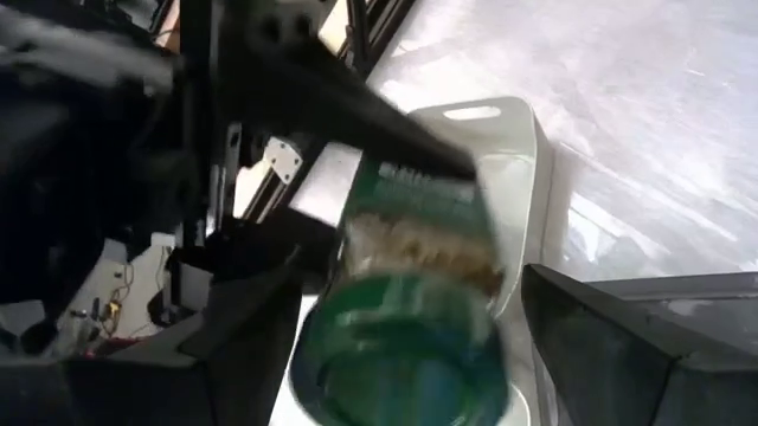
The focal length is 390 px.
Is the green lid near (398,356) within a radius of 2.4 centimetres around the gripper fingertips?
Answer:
No
